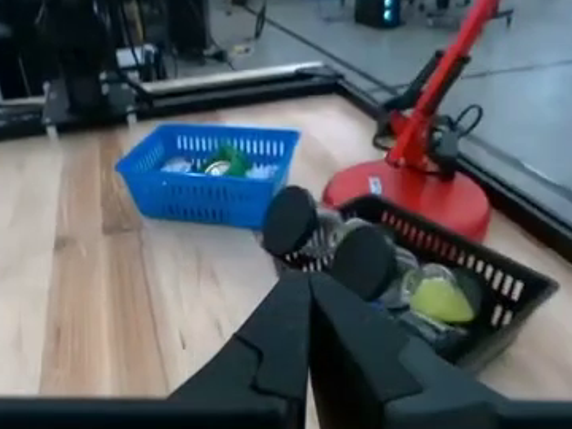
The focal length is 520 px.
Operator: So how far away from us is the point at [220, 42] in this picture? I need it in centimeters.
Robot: about 438.9 cm
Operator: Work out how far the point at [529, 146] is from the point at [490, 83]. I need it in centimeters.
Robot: about 103.5 cm
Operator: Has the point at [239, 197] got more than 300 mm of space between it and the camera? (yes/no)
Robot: yes
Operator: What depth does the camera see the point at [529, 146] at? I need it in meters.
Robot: about 2.787 m
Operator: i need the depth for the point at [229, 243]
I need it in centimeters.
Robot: about 45.3 cm
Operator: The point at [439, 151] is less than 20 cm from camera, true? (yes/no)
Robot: no
